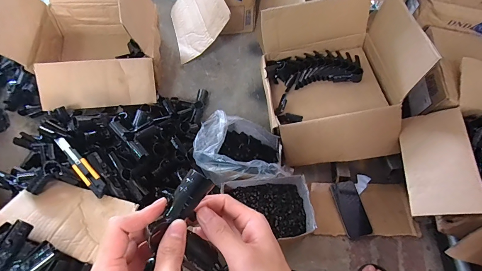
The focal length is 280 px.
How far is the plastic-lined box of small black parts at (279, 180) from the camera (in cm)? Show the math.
Edge pixels: (220, 192), (309, 193)
Actual size parallel to the image plane ≈ 21.8 cm
Apparent size = sqrt((309 - 220)^2 + (193 - 192)^2) = 89 px
Depth = focal length * actual size / apparent size = 280 * 21.8 / 89 = 68.6 cm
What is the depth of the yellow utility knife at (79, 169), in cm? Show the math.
Edge pixels: (55, 138), (104, 194)
Actual size parallel to the image plane ≈ 17.0 cm
Apparent size = sqrt((104 - 55)^2 + (194 - 138)^2) = 74 px
Depth = focal length * actual size / apparent size = 280 * 17.0 / 74 = 64.3 cm
